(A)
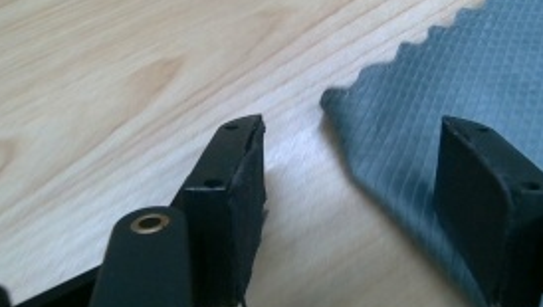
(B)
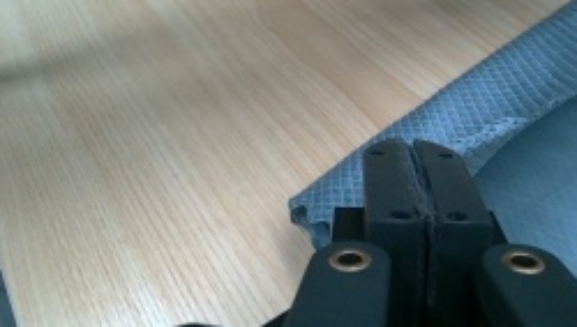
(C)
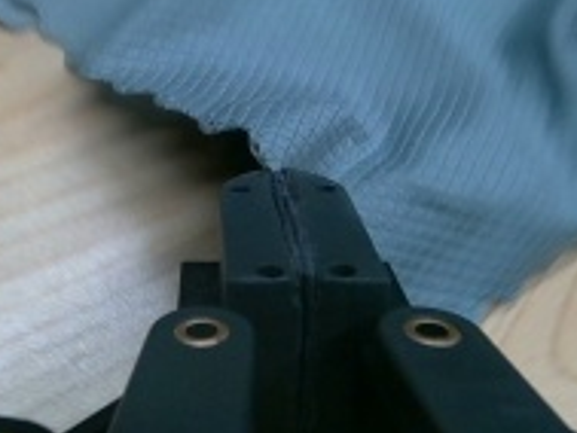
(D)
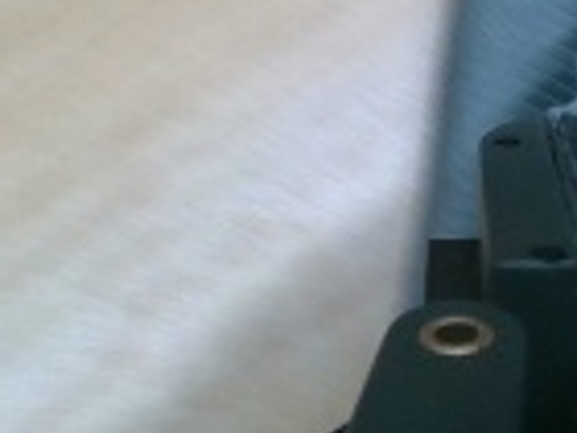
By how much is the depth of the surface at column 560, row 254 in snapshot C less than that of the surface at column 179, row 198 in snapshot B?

2.7 centimeters

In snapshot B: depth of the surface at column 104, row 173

19.3 centimeters

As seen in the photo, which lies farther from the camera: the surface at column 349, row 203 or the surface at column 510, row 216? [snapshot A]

The surface at column 349, row 203

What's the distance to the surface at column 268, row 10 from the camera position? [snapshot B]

23.9 centimeters

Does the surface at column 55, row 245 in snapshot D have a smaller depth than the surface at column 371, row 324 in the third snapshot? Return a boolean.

False

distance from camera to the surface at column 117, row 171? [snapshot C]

14.3 centimeters

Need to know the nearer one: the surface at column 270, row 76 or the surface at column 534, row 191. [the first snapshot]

The surface at column 534, row 191

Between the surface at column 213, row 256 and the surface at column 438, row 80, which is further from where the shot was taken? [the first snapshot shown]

The surface at column 438, row 80

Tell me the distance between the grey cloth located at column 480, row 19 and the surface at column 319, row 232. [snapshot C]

11.7 centimeters

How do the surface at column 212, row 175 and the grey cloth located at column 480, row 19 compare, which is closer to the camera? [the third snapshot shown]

The surface at column 212, row 175

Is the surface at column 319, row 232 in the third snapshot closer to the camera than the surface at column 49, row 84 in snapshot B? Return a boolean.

True

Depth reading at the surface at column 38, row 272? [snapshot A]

11.0 centimeters

